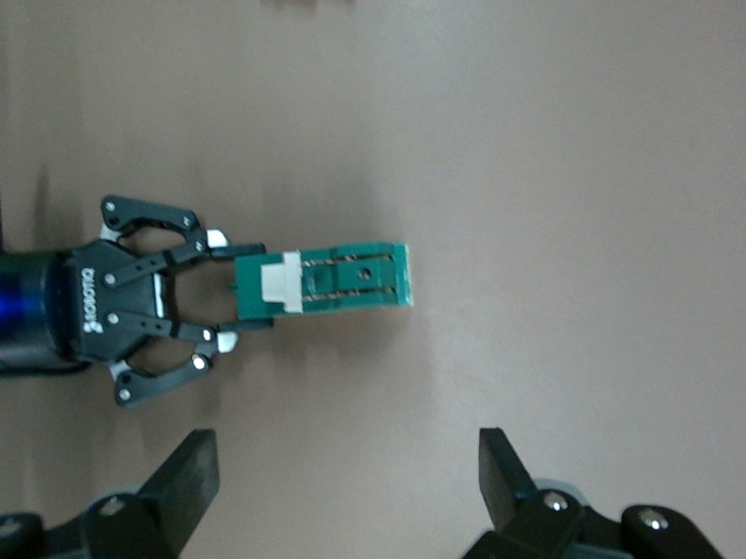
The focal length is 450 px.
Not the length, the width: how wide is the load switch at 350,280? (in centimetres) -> 4.3cm.
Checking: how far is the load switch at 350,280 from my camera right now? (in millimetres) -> 288mm.
